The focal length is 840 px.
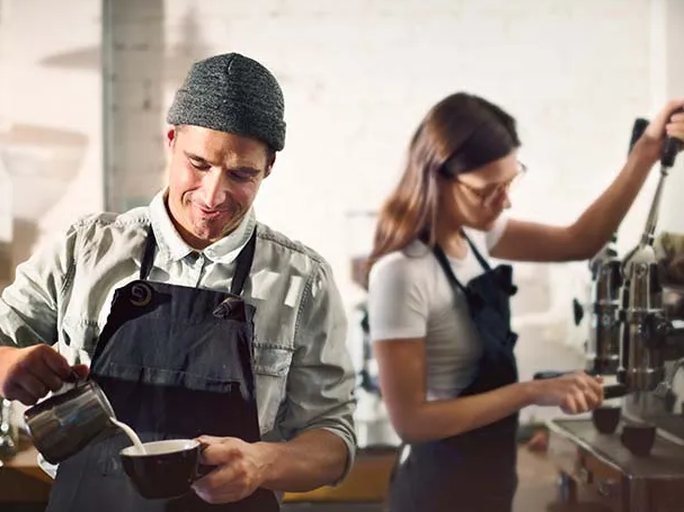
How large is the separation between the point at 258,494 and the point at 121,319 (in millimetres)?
358

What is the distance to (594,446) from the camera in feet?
4.69

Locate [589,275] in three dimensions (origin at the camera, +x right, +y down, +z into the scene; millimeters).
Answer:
(417, 32, 1436)

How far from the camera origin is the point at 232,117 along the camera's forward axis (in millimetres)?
1245

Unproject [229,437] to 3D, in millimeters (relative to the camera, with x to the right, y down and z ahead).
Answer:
(-171, 276, 1269)

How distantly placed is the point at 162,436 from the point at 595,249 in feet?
2.53

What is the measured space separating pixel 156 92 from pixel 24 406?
0.57 m

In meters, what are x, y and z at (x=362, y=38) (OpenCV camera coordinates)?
(0.03, -0.37, 1.42)

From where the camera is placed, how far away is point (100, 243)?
1.33 metres

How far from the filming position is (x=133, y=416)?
4.10 feet

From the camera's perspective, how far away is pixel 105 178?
4.61ft

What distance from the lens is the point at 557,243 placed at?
1.43 m

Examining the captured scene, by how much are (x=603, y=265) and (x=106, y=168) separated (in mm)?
851

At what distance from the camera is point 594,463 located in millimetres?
1424

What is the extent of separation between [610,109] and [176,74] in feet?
2.38

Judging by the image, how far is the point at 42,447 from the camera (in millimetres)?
1172

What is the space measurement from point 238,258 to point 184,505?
39cm

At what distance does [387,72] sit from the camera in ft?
4.65
